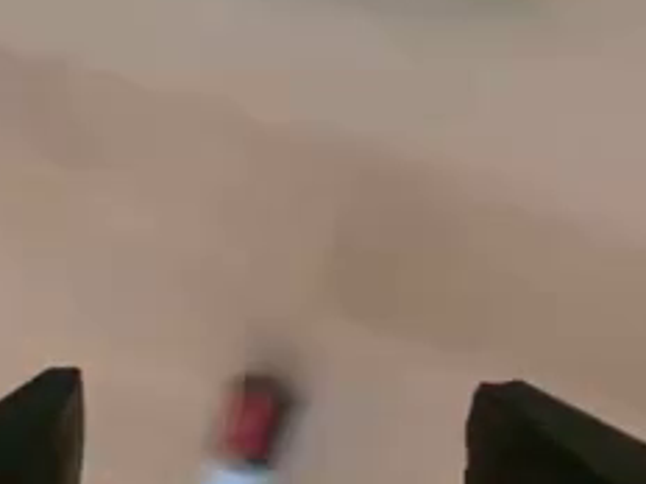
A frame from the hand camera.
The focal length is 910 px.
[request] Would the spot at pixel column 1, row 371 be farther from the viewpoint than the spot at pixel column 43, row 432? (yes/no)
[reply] Yes
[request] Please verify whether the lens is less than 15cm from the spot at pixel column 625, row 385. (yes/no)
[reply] No
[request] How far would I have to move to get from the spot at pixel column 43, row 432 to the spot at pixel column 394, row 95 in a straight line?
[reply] 17.8cm
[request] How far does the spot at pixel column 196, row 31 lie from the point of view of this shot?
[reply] 24.5cm
